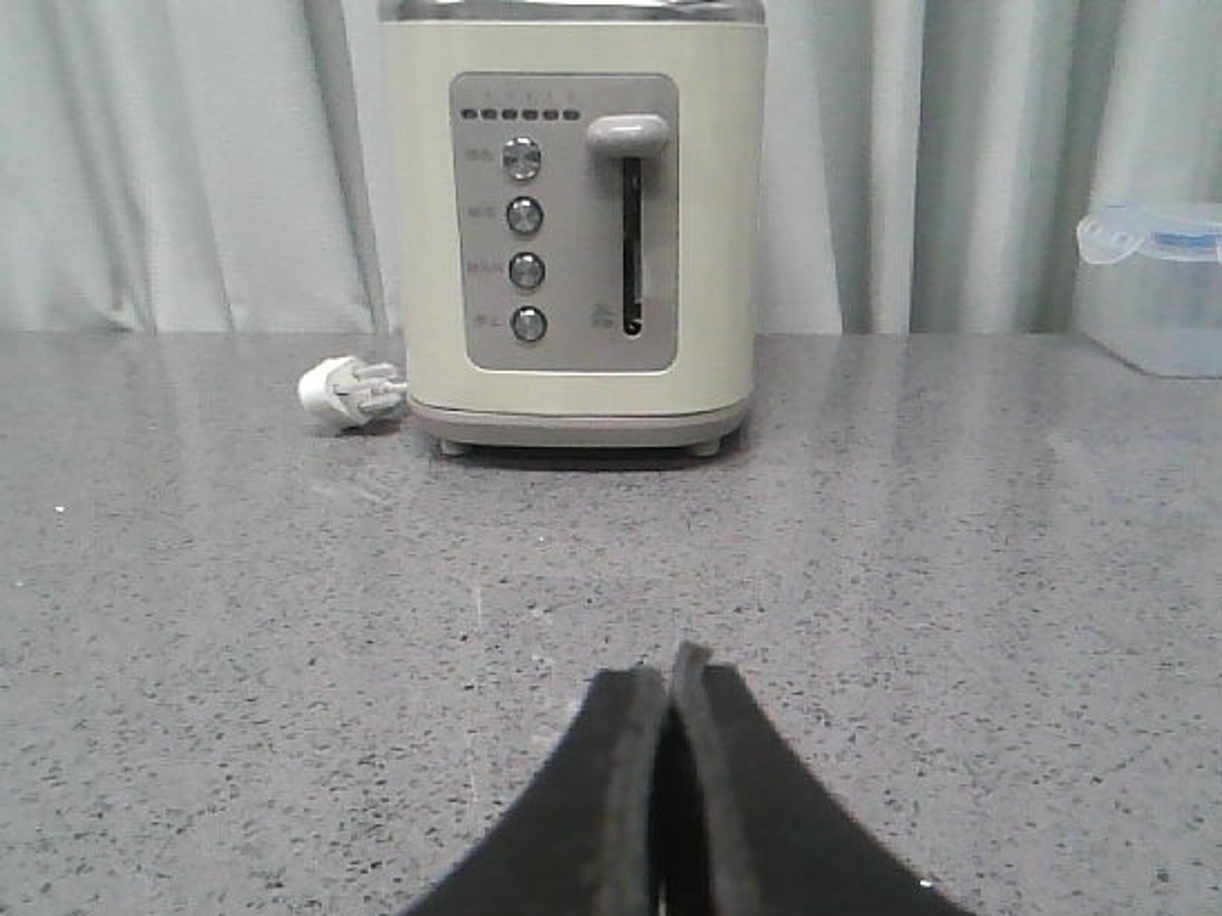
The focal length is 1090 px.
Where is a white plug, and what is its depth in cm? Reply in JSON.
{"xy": [345, 392], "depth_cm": 48.7}
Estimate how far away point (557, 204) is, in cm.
40.8
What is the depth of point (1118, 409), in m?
0.538
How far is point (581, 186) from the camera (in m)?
0.405
